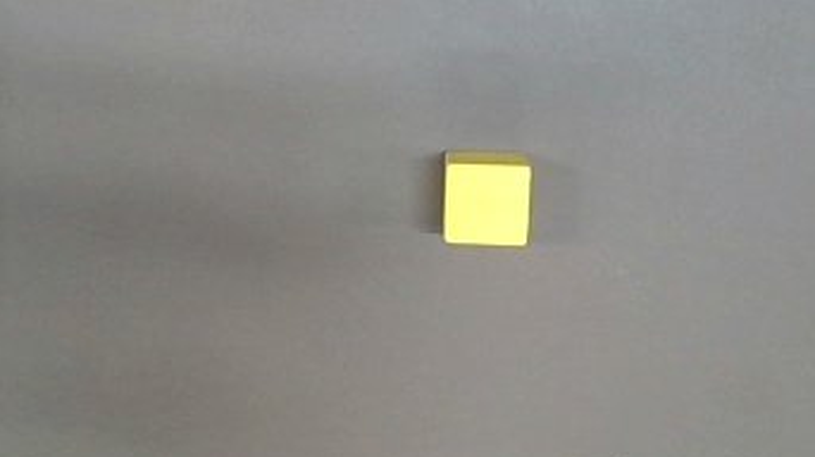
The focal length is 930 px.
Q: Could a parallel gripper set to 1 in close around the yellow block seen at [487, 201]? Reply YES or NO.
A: NO
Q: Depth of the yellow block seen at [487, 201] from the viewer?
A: The depth is 553 mm.
